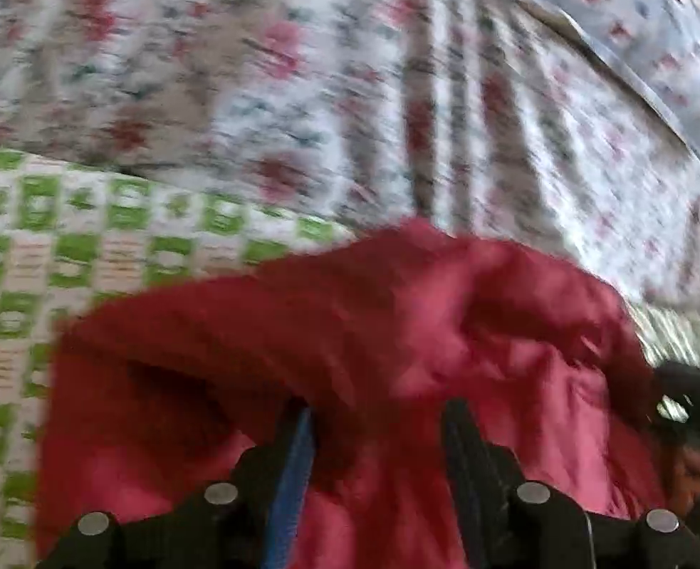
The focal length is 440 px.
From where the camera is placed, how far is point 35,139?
0.281m

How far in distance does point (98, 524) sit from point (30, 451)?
0.710ft

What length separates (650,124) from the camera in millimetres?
477

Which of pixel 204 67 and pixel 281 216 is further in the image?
pixel 281 216

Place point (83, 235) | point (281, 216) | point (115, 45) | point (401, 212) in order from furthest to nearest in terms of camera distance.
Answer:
1. point (401, 212)
2. point (281, 216)
3. point (83, 235)
4. point (115, 45)

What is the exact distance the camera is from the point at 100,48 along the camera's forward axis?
0.247 meters

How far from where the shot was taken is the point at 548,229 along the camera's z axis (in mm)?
473

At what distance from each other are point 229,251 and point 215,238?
0.016 m

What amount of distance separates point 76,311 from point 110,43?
0.198 metres

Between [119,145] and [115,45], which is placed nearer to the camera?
[115,45]

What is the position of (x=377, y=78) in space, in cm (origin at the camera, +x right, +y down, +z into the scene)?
(1.9, -16.2, 31.9)

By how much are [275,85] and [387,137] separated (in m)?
0.107

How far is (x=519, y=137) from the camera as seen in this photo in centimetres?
39.2

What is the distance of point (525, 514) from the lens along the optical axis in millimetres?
67

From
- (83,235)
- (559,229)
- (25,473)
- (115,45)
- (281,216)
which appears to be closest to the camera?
(25,473)

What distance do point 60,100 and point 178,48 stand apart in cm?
10.5

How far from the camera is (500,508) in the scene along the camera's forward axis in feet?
0.234

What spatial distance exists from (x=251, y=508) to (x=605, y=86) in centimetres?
55.2

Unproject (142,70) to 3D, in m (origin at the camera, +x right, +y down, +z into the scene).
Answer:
(-0.154, -0.157, 0.269)

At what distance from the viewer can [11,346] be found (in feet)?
0.798

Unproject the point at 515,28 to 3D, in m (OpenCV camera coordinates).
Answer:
(0.148, -0.239, 0.337)

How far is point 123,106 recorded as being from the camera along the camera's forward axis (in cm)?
28.4
